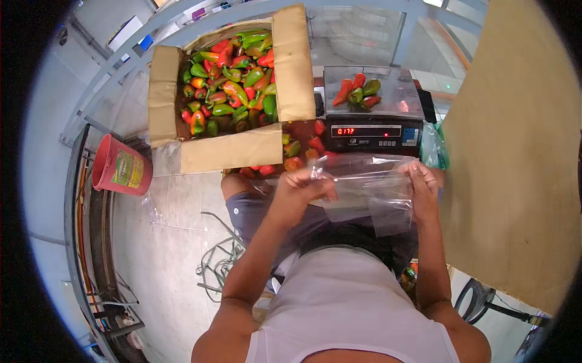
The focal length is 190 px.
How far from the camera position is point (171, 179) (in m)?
1.227

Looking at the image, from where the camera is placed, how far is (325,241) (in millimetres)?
446

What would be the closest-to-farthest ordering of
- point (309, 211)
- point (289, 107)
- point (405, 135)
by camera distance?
point (289, 107)
point (309, 211)
point (405, 135)

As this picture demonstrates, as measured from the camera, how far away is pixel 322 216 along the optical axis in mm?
442

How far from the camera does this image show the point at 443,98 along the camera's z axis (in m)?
1.043

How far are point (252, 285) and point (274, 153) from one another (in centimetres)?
28.4

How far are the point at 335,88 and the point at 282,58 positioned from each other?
0.895ft

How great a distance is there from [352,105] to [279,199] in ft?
1.331

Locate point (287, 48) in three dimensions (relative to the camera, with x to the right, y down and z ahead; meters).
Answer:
(-0.047, -0.277, 0.350)

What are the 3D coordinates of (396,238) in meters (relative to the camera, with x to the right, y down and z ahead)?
(0.226, 0.175, 0.424)

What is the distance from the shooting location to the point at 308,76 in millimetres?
361

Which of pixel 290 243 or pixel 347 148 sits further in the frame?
pixel 347 148

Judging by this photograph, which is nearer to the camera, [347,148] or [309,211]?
[309,211]

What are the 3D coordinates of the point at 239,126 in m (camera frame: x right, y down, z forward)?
(-0.184, -0.121, 0.464)

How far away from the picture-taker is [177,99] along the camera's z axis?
0.442 m

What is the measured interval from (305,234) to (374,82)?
0.507 meters

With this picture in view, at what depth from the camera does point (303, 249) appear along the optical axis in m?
0.458

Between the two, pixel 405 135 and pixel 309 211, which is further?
pixel 405 135

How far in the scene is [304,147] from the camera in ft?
2.052

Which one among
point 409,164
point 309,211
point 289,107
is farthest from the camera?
point 309,211

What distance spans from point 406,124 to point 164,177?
1722 mm

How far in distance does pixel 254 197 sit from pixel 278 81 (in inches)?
13.27

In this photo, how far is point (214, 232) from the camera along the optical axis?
1.055 metres
